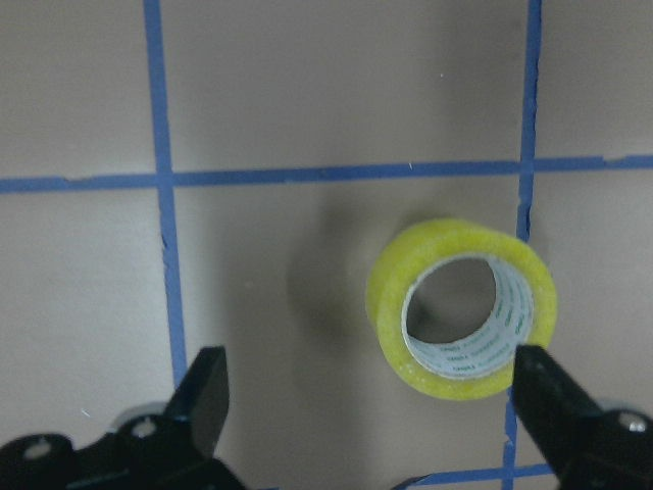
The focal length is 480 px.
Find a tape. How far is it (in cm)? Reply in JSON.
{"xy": [470, 368], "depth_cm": 31.1}
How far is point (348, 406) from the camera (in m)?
0.347
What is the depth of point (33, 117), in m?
0.293
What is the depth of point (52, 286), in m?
0.313
